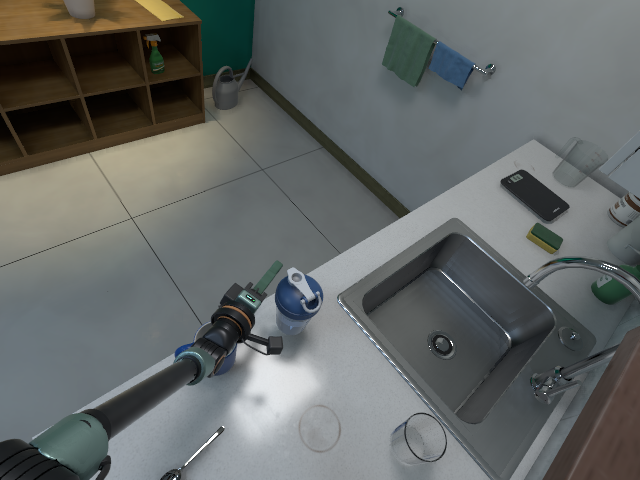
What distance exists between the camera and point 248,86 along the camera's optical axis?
302.9 centimetres

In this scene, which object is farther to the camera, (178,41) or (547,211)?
(178,41)

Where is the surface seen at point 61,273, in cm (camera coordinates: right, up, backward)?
(-123.5, -16.0, -172.6)

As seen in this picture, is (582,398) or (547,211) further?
(547,211)

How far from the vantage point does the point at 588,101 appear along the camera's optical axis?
1.407 m

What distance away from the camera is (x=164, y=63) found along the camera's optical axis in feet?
7.572

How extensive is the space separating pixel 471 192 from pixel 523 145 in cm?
49.5

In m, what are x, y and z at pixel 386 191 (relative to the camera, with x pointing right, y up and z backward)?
(0.446, 0.325, -2.422)

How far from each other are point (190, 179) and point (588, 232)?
2044 mm

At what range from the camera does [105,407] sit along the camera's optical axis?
1.058 feet

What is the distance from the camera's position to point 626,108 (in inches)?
52.38

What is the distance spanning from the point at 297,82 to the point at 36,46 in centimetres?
156.0

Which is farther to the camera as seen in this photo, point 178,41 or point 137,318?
point 178,41

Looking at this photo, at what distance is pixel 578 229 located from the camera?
126.2 cm

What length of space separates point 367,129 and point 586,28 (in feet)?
3.991

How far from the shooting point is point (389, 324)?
3.522ft

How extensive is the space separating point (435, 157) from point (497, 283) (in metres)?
1.114

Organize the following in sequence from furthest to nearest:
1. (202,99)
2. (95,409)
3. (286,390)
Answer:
1. (202,99)
2. (286,390)
3. (95,409)

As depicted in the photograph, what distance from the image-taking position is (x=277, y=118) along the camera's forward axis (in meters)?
2.838

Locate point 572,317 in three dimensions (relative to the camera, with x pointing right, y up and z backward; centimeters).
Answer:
(70.3, -21.6, -100.6)

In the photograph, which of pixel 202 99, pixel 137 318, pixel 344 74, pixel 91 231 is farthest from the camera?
pixel 202 99

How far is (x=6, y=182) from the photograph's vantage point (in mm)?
1972

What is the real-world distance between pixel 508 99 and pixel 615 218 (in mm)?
672
